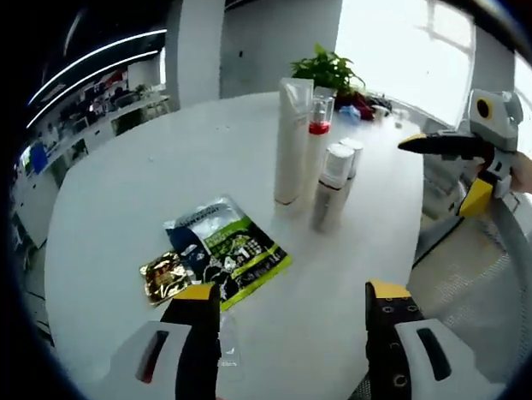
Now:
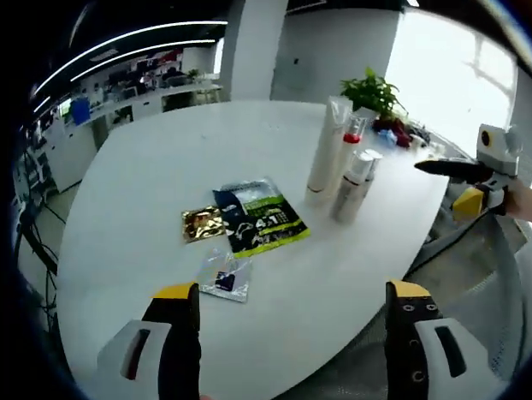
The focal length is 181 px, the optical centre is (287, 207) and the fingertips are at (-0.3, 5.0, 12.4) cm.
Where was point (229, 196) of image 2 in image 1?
[186, 233]
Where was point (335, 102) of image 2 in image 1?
[291, 85]
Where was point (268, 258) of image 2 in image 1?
[250, 306]
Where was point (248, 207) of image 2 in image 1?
[210, 243]
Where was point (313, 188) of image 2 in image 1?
[282, 200]
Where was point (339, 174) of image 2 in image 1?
[312, 176]
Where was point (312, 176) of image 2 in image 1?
[278, 184]
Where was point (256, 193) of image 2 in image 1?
[215, 220]
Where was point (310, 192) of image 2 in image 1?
[279, 206]
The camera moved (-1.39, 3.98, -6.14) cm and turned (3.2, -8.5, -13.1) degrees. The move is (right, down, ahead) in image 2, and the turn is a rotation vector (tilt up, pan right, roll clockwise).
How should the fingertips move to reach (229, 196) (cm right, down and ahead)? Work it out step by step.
Same point in image 1: (186, 233)
Lens distortion: large, but it mostly cancels out here
Corrected for the turn = (186, 233) rotated by (-3.2, 8.5, 13.1) degrees = (214, 222)
Shift in y = 222 - 196 = 26 px
Pixels from centre = 222 - 207 = 15 px
Depth = (focal length * move down - pixels from centre * move ahead) / shift = (181 * 3.98 - 15 * (-6.14)) / 26 = (720.38 - (-92.1)) / 26 = 812.48 / 26 = 31.2 cm
Right of the camera ≈ -10.3 cm
Down from the camera ≈ -2.0 cm
Offset = (right, down, depth) - fingertips = (-10.3, -2.0, 31.2) - (-0.3, 5.0, 12.4) = (-10.0, -7.0, 18.8) cm
Is that point where the fingertips would close? no
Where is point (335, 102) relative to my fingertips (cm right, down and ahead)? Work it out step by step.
Same point in image 1: (291, 85)
Lens distortion: too large to triangulate
Estimated depth ≈ 20.6 cm
Right of the camera ≈ 6.5 cm
Down from the camera ≈ -14.0 cm
Offset = (right, down, depth) - fingertips = (6.5, -14.0, 20.6) - (-0.3, 5.0, 12.4) = (6.8, -19.0, 8.2) cm
Is that point where the fingertips would close? no
